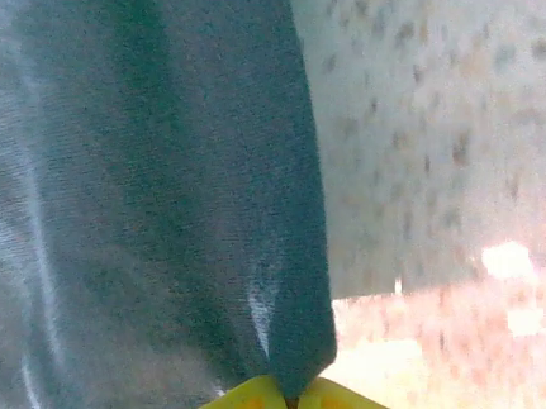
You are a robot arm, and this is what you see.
Less than 6 cm from the camera: is that where pixel column 375, row 318 is?
=> No
Less than 7 cm from the camera: is that where the t-shirt at pixel column 134, row 166 is?
=> No
Less than 20 cm from the camera: is that where pixel column 395, row 395 is?
=> Yes
